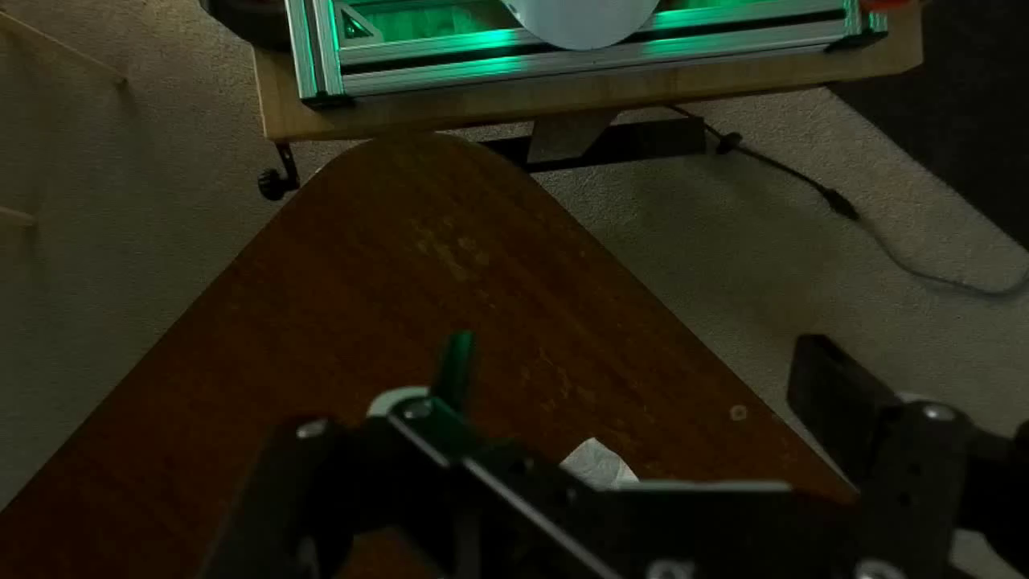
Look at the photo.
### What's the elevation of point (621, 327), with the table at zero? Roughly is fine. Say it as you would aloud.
zero centimetres

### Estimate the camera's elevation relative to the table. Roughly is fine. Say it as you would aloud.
fifty-two centimetres

